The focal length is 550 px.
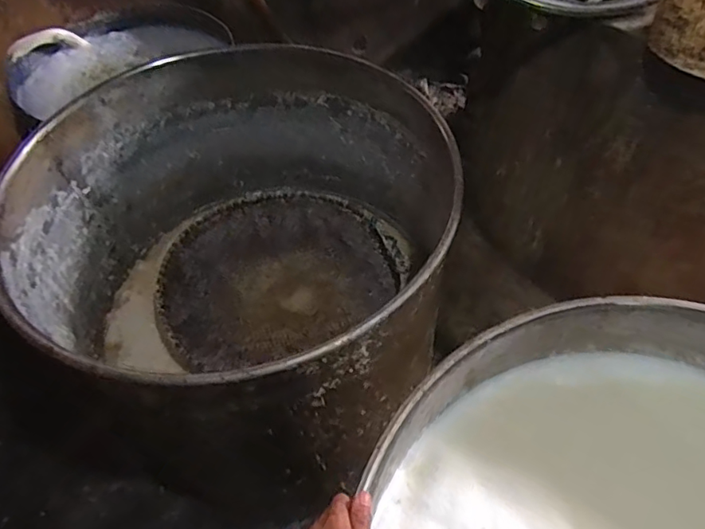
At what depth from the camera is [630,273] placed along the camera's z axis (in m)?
1.336

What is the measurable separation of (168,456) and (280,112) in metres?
0.895

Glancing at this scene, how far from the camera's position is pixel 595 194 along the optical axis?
1250mm

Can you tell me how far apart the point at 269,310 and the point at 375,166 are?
0.426 metres

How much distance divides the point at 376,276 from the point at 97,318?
0.632m

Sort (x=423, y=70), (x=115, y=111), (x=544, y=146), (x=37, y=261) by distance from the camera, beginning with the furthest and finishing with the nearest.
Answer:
1. (x=423, y=70)
2. (x=544, y=146)
3. (x=115, y=111)
4. (x=37, y=261)

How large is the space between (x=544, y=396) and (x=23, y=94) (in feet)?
5.155

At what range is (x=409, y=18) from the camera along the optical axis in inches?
95.06

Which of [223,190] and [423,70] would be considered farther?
[423,70]

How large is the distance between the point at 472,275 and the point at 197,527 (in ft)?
3.280

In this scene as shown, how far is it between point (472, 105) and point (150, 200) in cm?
95.3

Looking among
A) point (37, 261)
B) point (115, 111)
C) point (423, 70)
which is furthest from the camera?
point (423, 70)

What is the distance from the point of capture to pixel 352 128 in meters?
1.276

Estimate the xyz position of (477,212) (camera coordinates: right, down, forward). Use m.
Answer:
(0.378, -0.158, 1.620)

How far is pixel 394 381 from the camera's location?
1.019m

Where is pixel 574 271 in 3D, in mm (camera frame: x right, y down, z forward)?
(592, 17, 1418)

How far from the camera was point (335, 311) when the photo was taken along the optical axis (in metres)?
1.236

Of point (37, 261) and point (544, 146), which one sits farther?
point (544, 146)

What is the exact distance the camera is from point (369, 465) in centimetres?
63.0

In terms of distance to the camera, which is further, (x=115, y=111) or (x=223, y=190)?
(x=223, y=190)

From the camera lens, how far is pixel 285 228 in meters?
1.406

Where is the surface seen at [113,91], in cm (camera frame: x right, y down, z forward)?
(-48.8, -35.6, 114.3)

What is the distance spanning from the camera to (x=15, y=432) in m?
1.472
